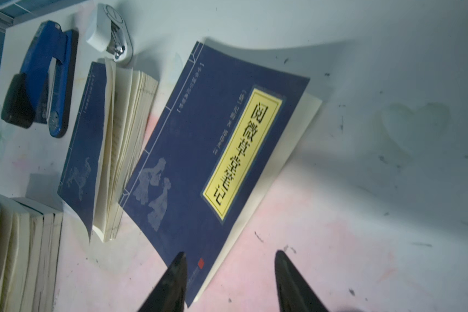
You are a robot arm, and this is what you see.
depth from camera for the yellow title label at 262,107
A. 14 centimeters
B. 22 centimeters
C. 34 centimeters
A. 14 centimeters

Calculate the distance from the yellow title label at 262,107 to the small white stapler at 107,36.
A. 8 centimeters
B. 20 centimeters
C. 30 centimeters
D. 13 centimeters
B. 20 centimeters

